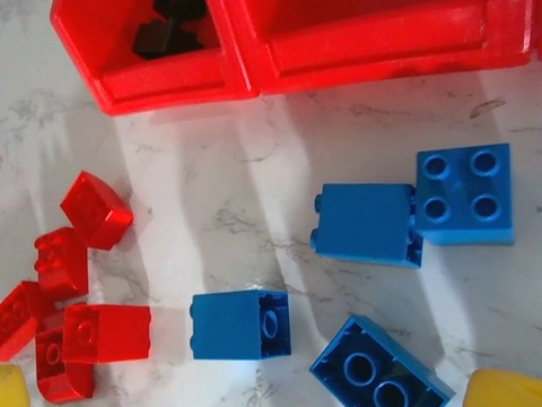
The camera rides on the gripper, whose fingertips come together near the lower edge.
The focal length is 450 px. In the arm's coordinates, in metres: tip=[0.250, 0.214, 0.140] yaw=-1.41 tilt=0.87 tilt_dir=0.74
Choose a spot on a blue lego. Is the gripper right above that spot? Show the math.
Blue lego: at (387, 390)
Where the gripper would land: (390, 367)
Offset right in the picture ~ -0.002 m
Offset up in the picture ~ -0.009 m
Picture right, in the arm's axes = (cos(yaw), sin(yaw)) = (cos(-1.41), sin(-1.41)) = (0.160, -0.987)
Picture up, in the arm's axes = (-sin(yaw), cos(yaw)) = (0.987, 0.160)
Move = offset right * picture right + offset up * picture up = -0.002 * (0.160, -0.987) + (-0.009) * (0.987, 0.160) = (-0.009, 0.001) m
Target = tip + move = (0.250, 0.214) + (-0.009, 0.001) = (0.241, 0.215) m
Distance to move = sqrt((-0.009)**2 + 0.001**2) = 0.009 m
Lined up (within 0.02 m)? 0.009 < 0.02, so yes
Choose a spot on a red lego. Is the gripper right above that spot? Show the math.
Red lego: at (102, 334)
Where the gripper would land: (390, 367)
Offset right in the picture ~ -0.148 m
Offset up in the picture ~ 0.014 m
Picture right, in the arm's axes = (cos(yaw), sin(yaw)) = (cos(-1.41), sin(-1.41)) = (0.160, -0.987)
Picture up, in the arm's axes = (-sin(yaw), cos(yaw)) = (0.987, 0.160)
Move = offset right * picture right + offset up * picture up = -0.148 * (0.160, -0.987) + 0.014 * (0.987, 0.160) = (-0.010, 0.148) m
Target = tip + move = (0.250, 0.214) + (-0.010, 0.148) = (0.240, 0.362) m
Distance to move = sqrt((-0.010)**2 + 0.148**2) = 0.148 m
Lined up (within 0.02 m)? 0.148 >= 0.02, so no
